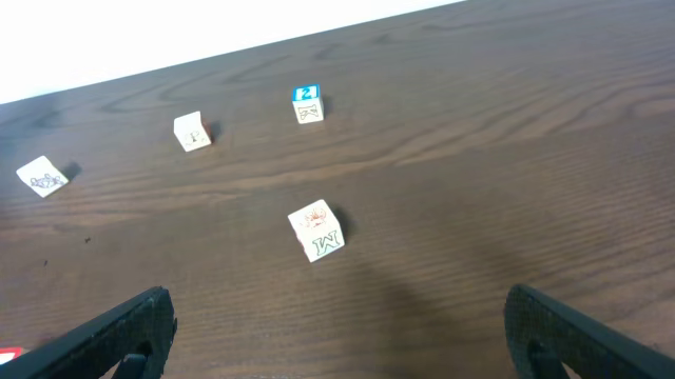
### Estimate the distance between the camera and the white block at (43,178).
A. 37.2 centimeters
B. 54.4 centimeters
A. 37.2 centimeters

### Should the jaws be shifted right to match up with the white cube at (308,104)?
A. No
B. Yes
A. No

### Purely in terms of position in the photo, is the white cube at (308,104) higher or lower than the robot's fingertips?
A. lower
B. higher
B. higher

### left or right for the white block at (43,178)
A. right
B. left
B. left

